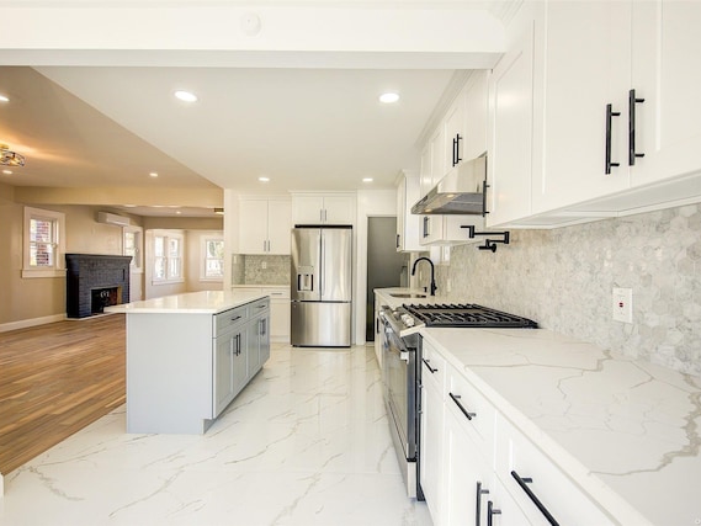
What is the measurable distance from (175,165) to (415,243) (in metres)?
3.27

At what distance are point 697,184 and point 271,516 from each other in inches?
82.4

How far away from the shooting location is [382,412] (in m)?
3.08

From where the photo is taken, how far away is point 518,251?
2102mm

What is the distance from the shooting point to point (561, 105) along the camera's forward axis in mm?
1188

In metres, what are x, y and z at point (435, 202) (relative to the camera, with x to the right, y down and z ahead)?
(0.47, -0.33, 2.03)

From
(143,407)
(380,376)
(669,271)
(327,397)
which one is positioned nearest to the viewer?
(669,271)

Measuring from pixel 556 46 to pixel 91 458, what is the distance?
127 inches

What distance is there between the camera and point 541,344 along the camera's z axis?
147 centimetres

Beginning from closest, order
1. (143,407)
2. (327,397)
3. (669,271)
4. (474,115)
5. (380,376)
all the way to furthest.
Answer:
(669,271)
(474,115)
(143,407)
(327,397)
(380,376)

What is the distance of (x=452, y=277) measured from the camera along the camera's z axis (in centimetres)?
336

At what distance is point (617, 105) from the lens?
3.07ft

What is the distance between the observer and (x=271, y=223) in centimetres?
598

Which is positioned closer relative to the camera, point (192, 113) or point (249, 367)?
point (192, 113)

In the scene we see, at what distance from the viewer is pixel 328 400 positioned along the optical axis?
332cm

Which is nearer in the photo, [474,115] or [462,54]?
[462,54]

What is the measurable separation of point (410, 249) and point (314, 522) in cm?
301

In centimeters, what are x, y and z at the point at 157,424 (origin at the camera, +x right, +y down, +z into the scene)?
(-142, 119, 266)

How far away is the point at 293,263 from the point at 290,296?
2.15ft

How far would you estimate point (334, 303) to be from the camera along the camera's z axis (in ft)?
17.6

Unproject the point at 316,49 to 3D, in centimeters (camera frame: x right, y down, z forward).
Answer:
(-16, -98, 167)

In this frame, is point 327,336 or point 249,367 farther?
point 327,336

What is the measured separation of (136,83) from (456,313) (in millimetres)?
2413
